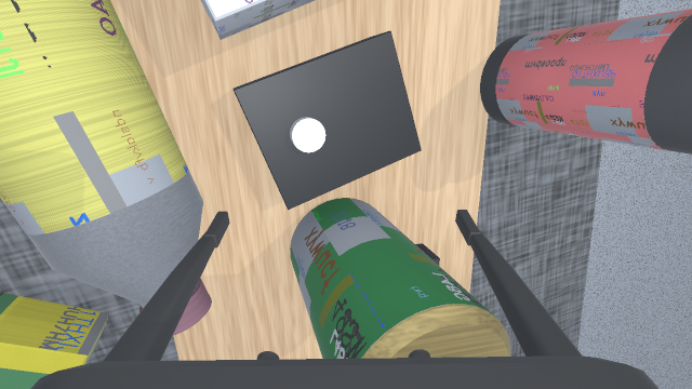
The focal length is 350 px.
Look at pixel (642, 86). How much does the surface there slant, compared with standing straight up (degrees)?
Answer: 1
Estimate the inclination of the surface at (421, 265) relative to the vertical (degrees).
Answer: 0
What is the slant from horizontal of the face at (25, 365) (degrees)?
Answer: 0
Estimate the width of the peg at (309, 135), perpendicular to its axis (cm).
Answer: 1.6
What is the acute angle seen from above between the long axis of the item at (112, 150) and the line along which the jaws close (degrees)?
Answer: 75
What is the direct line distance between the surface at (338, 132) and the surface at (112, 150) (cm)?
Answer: 9.7
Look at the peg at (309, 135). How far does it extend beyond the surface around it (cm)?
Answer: 0.7
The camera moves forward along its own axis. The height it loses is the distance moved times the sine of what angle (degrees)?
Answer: 65
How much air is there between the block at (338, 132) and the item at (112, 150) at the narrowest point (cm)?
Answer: 3.1
